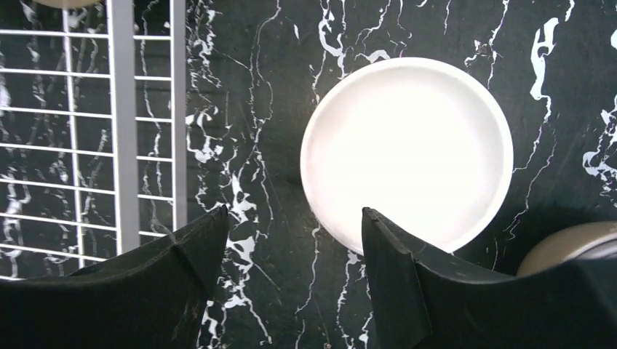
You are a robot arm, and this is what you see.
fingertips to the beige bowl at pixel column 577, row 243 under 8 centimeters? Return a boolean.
False
